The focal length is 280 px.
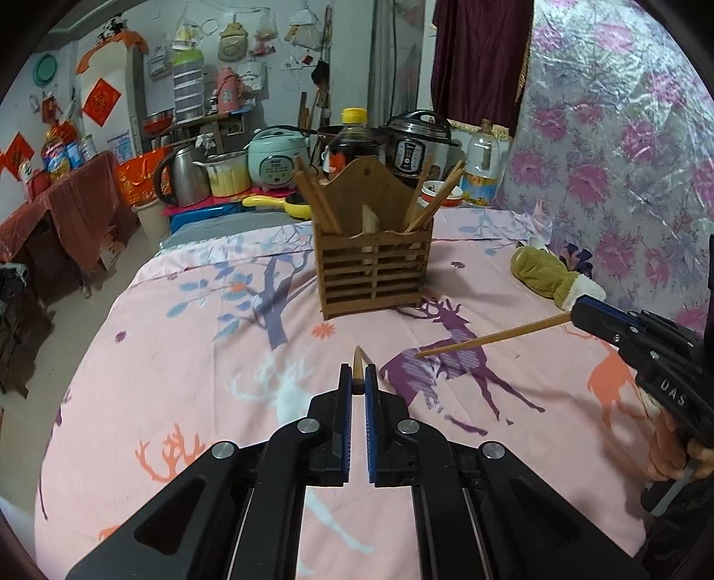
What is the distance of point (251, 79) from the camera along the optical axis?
1477mm

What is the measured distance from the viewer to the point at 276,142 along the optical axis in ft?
2.469

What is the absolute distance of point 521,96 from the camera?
1.632ft

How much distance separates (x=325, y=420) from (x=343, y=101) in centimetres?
236.2

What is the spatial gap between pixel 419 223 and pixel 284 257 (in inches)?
10.90

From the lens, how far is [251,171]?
0.815 m

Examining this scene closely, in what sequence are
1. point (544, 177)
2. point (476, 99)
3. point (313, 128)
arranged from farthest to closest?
point (313, 128)
point (476, 99)
point (544, 177)

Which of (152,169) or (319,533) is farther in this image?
(152,169)

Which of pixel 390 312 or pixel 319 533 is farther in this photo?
pixel 390 312

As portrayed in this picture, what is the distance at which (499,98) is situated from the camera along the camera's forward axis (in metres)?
0.537

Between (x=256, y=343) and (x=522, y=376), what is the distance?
0.333 metres

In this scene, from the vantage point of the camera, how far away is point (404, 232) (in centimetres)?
35.1

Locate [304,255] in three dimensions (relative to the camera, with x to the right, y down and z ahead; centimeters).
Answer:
(-10.0, -9.0, 49.5)

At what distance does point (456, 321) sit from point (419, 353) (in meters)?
0.085

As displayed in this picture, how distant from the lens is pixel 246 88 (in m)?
1.498

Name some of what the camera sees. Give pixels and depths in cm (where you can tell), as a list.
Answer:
- wooden chopstick (357, 362)
- kettle (183, 176): 74.7 cm
- pink deer-print tablecloth (178, 357): 29.4 cm
- table stand rice cookers (276, 156): 76.4 cm
- slatted wooden utensil holder (372, 268): 34.0 cm
- white cuff (585, 288): 34.0 cm

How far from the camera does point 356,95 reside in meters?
1.741

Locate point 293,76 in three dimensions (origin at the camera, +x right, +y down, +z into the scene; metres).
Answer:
(-0.531, -1.868, 1.632)
